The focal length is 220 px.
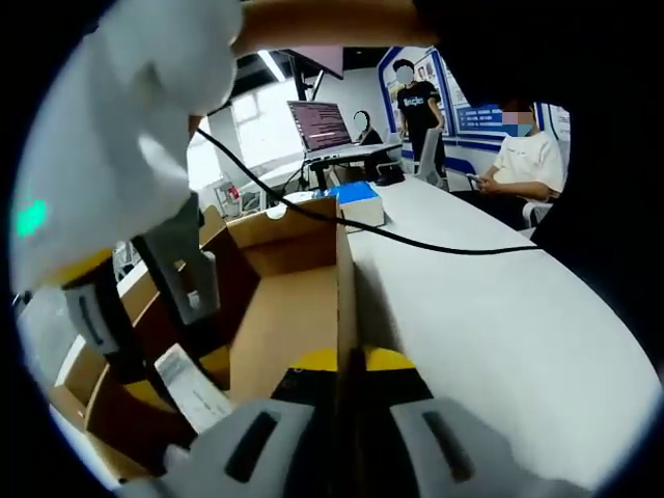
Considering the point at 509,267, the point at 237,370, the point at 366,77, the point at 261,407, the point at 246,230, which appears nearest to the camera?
the point at 261,407

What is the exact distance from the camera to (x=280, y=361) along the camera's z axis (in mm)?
173

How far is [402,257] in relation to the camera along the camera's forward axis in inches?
11.00

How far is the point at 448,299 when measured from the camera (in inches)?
7.79

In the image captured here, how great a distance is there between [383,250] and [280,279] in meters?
0.15

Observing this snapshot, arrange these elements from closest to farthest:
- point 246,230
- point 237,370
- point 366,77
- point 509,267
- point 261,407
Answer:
point 261,407 < point 237,370 < point 509,267 < point 246,230 < point 366,77

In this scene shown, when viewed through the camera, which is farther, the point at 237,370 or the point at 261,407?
the point at 237,370

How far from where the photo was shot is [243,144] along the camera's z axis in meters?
3.27

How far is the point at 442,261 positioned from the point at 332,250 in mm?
140

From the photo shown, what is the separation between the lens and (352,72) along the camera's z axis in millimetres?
2966

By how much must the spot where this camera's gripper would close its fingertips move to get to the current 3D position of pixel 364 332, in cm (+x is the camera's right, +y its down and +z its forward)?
(2.0, 1.7, 6.4)

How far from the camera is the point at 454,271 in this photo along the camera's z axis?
23.1cm

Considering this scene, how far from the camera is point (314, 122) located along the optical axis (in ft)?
2.54

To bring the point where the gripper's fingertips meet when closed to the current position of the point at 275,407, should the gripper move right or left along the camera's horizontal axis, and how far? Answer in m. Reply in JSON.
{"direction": "left", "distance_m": 0.020}

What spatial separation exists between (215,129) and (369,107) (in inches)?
114.11

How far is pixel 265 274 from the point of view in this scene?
0.977 ft

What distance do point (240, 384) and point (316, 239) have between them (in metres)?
0.19

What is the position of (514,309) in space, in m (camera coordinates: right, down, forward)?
(0.161, 0.050, 0.160)

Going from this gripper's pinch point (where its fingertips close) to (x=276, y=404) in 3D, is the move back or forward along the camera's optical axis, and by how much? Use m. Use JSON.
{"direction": "back", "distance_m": 0.066}

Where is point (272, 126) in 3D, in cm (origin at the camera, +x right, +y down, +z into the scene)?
(-127.3, -228.7, 319.8)

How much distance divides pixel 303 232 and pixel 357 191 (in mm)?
198

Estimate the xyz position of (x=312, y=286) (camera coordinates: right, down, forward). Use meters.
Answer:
(-0.039, 0.036, 0.264)

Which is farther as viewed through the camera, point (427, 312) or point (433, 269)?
point (433, 269)

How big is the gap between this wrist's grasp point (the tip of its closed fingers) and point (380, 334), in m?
0.07

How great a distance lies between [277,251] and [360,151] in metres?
0.59

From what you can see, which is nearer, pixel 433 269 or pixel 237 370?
pixel 237 370

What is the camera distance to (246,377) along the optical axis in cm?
16.2
